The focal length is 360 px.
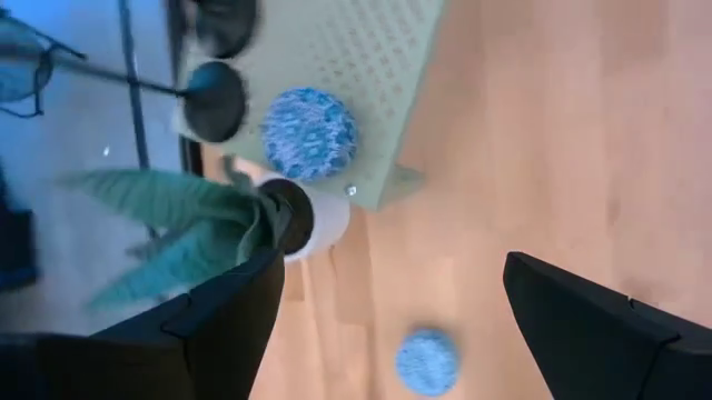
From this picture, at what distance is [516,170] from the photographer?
13.62 inches

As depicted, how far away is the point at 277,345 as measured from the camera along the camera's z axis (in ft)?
1.544

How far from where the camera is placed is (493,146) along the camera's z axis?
0.353 meters

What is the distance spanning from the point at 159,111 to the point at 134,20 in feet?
1.523

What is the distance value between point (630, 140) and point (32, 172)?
282.5cm

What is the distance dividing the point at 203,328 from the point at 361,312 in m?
0.374

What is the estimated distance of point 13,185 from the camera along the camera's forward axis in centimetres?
219.7

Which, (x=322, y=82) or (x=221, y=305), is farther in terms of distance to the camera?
(x=322, y=82)

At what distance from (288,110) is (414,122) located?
180 mm

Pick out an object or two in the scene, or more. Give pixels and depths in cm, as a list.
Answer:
- white pot (317,217): 35.5 cm

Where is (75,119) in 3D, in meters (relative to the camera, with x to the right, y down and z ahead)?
(-1.541, -0.457, 1.931)

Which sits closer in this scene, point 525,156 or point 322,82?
point 322,82

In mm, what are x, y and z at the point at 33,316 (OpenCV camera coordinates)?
(-2008, 696, 2200)

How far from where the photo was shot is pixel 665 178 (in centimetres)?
30.1

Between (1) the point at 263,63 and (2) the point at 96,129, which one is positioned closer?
(1) the point at 263,63

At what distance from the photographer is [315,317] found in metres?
0.446

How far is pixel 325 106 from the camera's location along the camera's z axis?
0.749 ft

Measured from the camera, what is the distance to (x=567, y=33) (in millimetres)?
322
